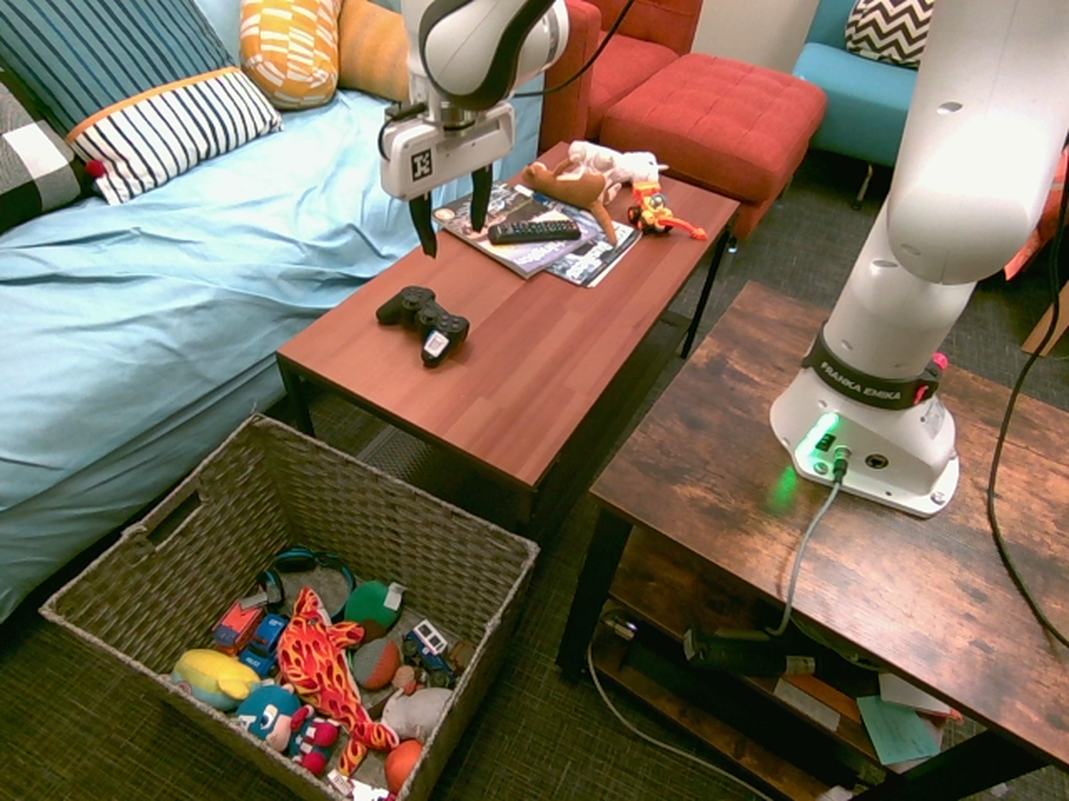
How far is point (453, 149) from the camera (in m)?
0.779
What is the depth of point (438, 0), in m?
0.578
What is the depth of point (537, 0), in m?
0.540
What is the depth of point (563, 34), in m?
0.666
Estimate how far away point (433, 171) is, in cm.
77.0
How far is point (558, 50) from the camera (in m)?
0.673
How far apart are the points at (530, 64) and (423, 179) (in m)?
0.195
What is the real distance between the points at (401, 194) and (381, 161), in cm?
4.2
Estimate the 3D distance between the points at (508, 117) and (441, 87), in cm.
23.0
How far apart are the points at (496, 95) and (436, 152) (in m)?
0.176
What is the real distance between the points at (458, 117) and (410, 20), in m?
0.104
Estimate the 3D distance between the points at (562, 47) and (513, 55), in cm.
12.1
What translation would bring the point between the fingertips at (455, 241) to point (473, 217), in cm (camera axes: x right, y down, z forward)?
2.4, -3.5, 1.3
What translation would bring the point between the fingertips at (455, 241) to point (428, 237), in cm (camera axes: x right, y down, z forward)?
-2.8, 0.8, -5.2
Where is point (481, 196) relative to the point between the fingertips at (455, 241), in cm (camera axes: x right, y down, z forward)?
3.8, -5.5, -1.9
